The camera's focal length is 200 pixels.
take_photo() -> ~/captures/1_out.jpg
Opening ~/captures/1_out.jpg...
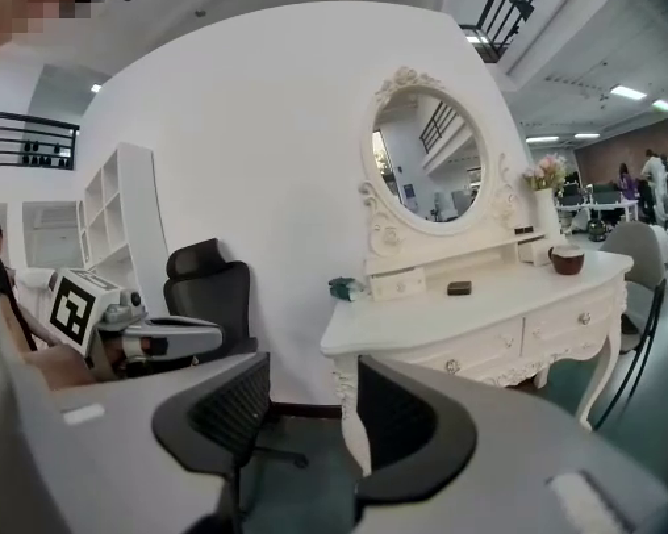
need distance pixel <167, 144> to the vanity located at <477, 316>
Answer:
Around 1.704 m.
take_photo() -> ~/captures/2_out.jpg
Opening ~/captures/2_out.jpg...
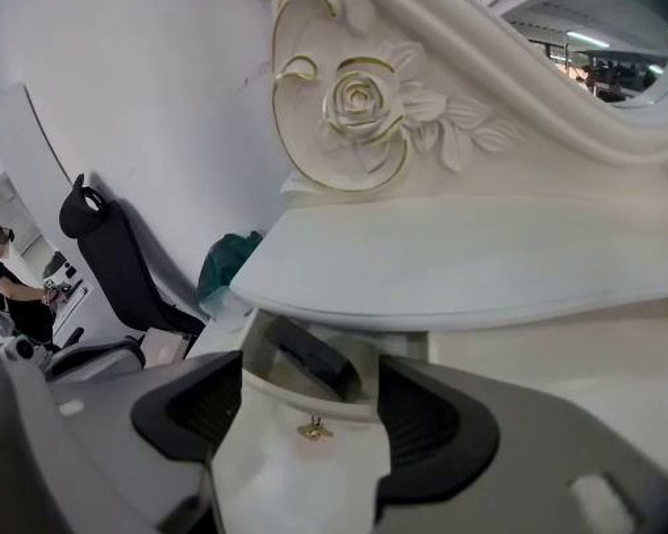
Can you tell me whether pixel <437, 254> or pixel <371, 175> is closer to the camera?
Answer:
Pixel <437, 254>.
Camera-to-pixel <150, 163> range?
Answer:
Around 0.272 m.
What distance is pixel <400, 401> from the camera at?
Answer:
Around 0.071 m.
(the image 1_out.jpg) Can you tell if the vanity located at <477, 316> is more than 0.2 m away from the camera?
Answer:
Yes.
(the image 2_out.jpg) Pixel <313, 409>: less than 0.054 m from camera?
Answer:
No.
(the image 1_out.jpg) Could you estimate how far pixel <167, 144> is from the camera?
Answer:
Around 0.870 m.
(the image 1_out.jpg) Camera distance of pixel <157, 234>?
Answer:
Around 0.930 m.
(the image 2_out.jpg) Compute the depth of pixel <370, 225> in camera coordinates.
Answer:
Around 0.177 m.
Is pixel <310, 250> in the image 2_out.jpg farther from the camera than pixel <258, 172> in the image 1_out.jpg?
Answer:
No.
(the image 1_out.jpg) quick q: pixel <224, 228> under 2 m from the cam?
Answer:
Yes.
